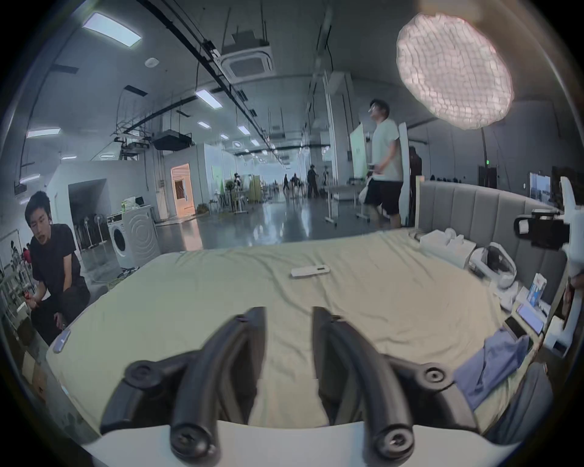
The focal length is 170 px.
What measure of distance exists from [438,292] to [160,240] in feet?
15.852

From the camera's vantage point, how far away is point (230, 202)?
20.174ft

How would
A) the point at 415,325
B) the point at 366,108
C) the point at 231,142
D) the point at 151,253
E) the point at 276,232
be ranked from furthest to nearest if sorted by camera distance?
the point at 231,142
the point at 366,108
the point at 276,232
the point at 151,253
the point at 415,325

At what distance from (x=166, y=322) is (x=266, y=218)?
13.736 feet

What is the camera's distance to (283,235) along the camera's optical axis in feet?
9.970

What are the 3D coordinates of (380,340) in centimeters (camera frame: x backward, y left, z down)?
(-33.6, -21.6, 26.1)

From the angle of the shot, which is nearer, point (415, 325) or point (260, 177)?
point (415, 325)

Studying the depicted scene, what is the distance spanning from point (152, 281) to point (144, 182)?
7368 millimetres

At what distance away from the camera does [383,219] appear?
3306 mm

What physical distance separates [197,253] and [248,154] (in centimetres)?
668.9

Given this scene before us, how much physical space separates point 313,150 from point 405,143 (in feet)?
16.133

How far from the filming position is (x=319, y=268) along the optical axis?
724 millimetres

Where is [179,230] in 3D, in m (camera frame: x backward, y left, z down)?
(-4.260, 3.213, -0.095)

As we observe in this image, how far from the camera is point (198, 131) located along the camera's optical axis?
5.894 meters

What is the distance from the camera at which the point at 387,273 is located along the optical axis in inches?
24.32

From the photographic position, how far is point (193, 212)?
6447 millimetres

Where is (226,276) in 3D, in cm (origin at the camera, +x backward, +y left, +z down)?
(-71.9, 29.2, 19.0)

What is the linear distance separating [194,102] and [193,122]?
1145 mm

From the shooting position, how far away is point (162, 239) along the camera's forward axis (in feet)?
11.830

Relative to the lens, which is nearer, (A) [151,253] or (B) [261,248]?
(B) [261,248]

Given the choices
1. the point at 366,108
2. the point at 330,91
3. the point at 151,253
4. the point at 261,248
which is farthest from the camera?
the point at 366,108

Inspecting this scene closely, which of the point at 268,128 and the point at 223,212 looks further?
the point at 268,128

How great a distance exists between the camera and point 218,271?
769 millimetres
